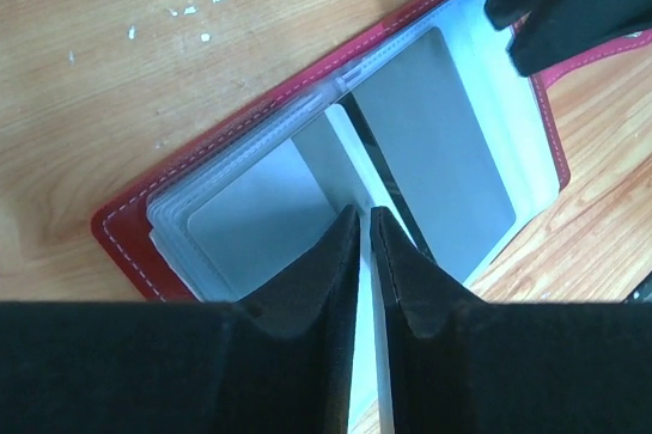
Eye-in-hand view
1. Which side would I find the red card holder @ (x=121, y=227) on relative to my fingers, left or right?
left
